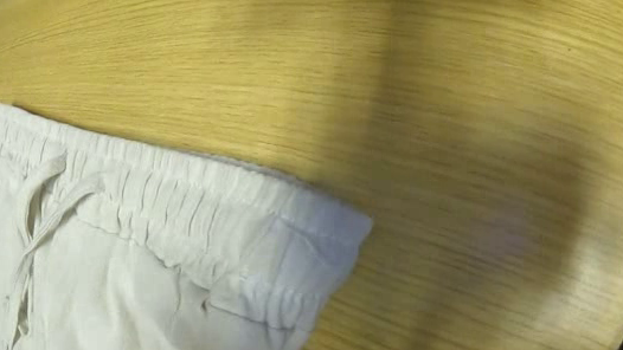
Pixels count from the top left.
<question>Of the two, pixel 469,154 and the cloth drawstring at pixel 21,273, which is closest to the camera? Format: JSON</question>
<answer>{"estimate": "pixel 469,154"}</answer>
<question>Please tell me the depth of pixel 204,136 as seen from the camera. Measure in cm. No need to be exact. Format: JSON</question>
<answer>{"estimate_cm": 15}</answer>
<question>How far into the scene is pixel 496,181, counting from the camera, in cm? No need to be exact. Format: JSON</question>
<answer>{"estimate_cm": 11}</answer>
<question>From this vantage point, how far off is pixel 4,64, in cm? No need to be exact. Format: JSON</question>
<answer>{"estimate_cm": 27}</answer>
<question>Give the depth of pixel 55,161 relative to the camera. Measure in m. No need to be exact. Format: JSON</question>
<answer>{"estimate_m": 0.17}</answer>
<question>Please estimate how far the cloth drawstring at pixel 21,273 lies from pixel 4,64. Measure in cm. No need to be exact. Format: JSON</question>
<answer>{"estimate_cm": 25}</answer>
